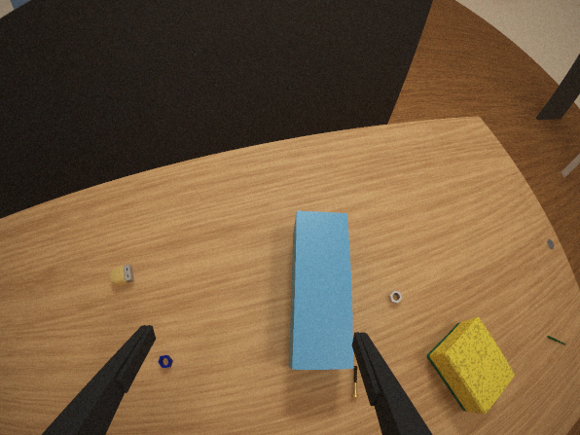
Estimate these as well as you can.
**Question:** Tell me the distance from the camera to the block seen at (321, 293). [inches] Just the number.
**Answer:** 9.4

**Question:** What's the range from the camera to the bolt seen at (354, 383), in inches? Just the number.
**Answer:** 9.5

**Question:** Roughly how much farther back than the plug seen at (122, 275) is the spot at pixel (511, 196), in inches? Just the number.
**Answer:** 4.1

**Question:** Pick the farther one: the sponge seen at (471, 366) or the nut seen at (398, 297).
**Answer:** nut

